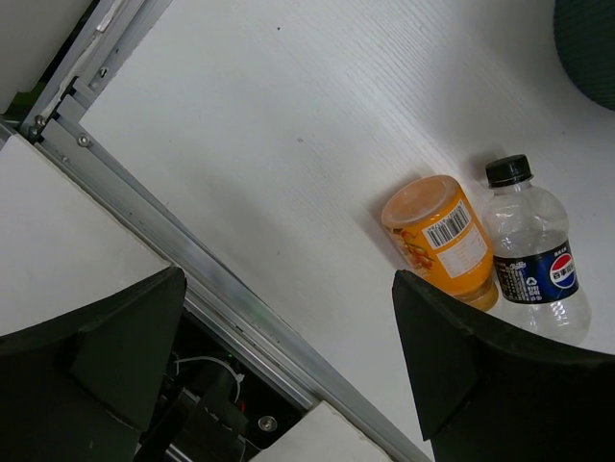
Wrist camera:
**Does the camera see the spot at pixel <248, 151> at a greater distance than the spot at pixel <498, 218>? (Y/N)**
Y

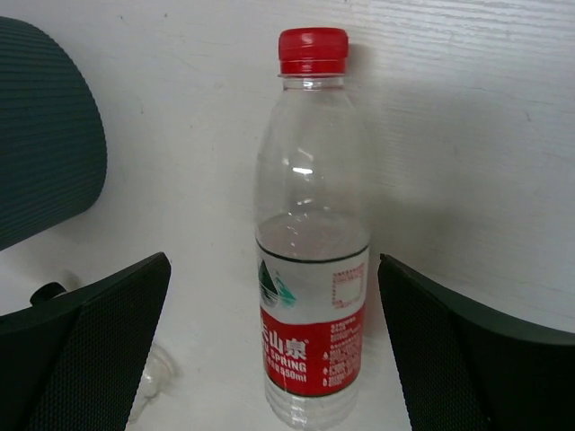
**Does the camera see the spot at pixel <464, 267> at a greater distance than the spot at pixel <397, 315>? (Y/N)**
Y

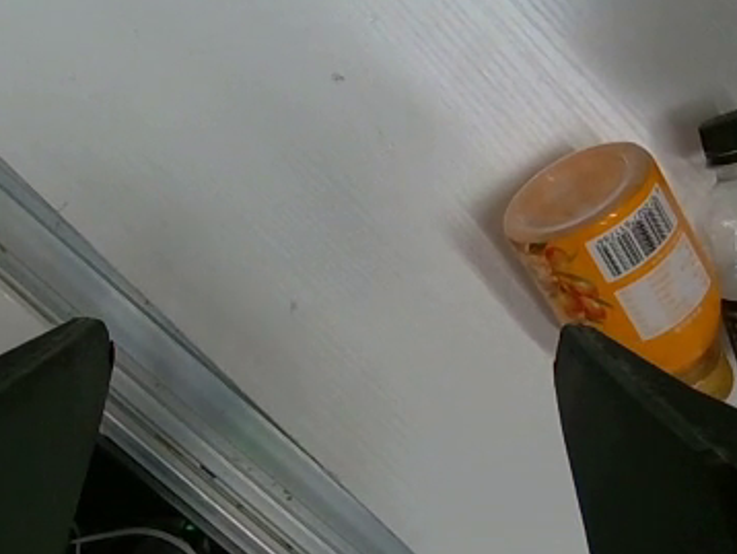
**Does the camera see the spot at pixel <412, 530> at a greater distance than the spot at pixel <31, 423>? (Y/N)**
Y

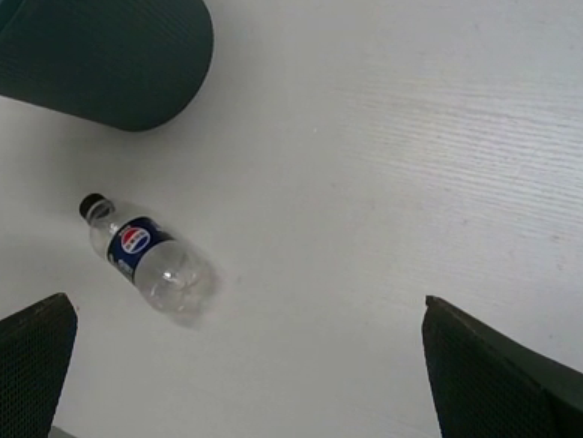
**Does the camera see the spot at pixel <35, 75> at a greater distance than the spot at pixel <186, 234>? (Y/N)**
N

